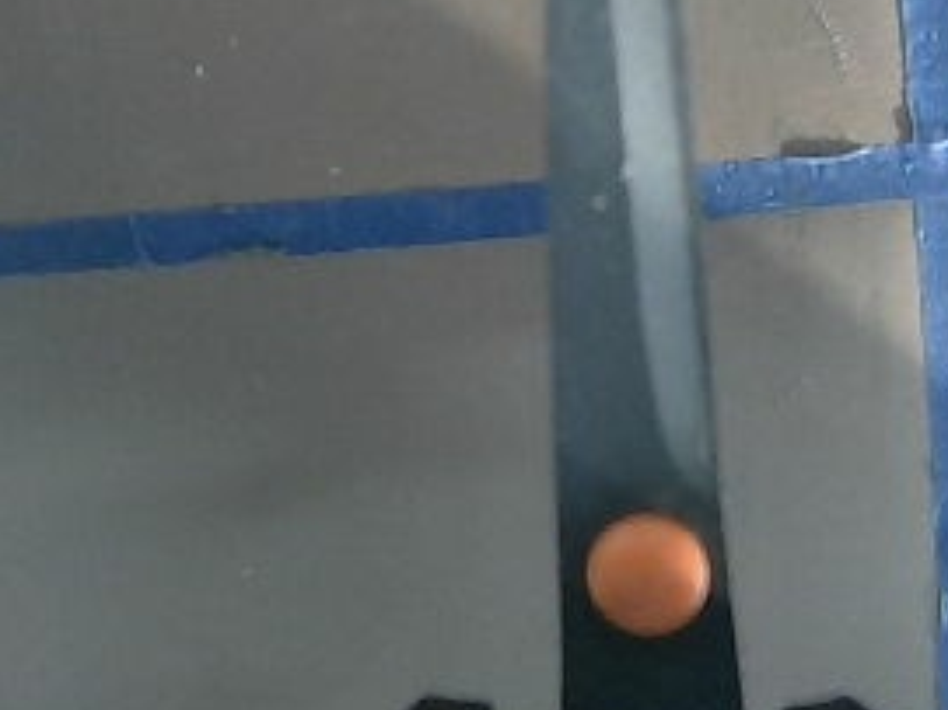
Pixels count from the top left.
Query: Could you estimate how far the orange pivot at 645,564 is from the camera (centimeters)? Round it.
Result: 15 centimeters
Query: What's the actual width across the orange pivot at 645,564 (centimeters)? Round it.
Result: 1 centimeter
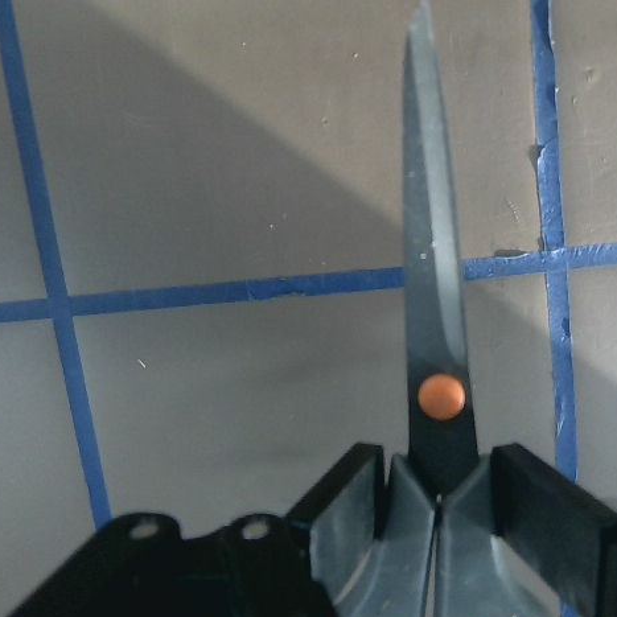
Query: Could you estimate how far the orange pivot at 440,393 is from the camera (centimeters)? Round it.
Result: 14 centimeters
